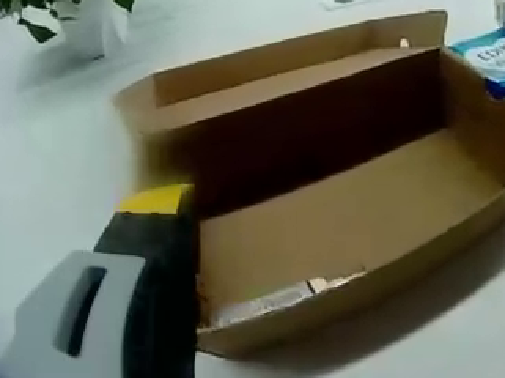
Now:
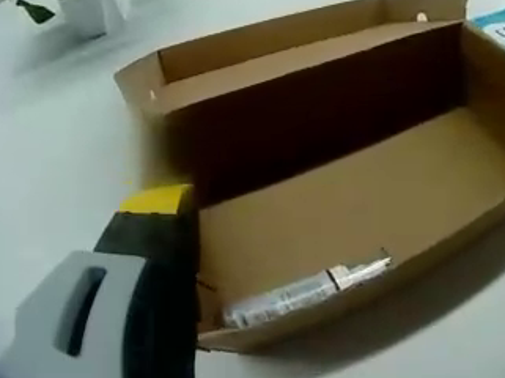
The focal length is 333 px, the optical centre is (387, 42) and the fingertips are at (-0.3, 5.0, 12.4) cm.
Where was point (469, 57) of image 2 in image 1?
[448, 81]
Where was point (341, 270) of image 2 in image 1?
[320, 282]
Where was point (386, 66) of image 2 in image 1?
[368, 91]
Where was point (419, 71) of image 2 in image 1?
[401, 94]
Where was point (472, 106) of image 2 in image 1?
[454, 127]
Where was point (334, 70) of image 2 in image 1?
[319, 94]
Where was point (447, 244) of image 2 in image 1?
[421, 258]
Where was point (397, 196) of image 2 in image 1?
[378, 212]
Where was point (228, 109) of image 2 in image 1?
[220, 131]
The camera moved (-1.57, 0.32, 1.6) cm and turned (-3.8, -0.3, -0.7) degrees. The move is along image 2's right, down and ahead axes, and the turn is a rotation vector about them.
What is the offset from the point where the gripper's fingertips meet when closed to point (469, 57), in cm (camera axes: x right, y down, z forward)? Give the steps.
Same point in image 1: (448, 81)
Lens distortion: small
Corrected for the turn = (448, 81) rotated by (3.8, 0.3, 0.7) degrees = (449, 60)
Parallax in x = 449 - 469 = -20 px
Pixels from centre = 449 - 387 = 62 px
Depth = (focal length * move right - pixels from centre * move ahead) / parallax = (333 * (-1.57) - 62 * 1.6) / (-20) = (-522.81 - 99.2) / (-20) = -622.01 / (-20) = 31.1 cm
Right of the camera: about 7.8 cm
Down from the camera: about 1.5 cm
From the fingertips = (right, down, depth) - fingertips = (7.8, 1.5, 31.1) - (-0.3, 5.0, 12.4) = (8.1, -3.5, 18.7) cm
Between the fingers? no
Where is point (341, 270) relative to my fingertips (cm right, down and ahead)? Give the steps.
Same point in image 1: (320, 282)
Lens distortion: too large to triangulate
Estimated depth: about 17.2 cm
Right of the camera: about -2.9 cm
Down from the camera: about 14.3 cm
From the fingertips = (right, down, depth) - fingertips = (-2.9, 14.3, 17.2) - (-0.3, 5.0, 12.4) = (-2.6, 9.3, 4.8) cm
Between the fingers? no
